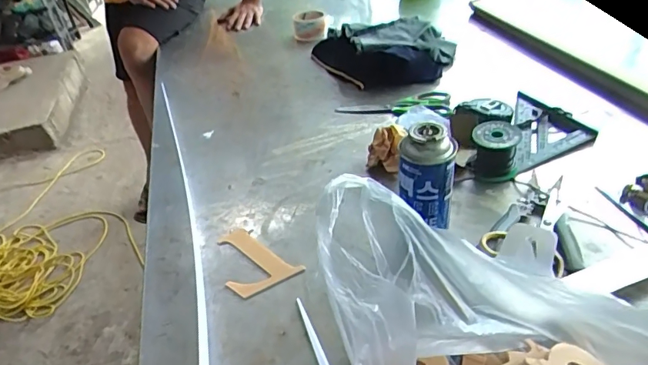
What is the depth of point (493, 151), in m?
0.720
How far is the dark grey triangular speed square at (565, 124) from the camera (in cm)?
82.4
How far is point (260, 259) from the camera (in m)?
0.639
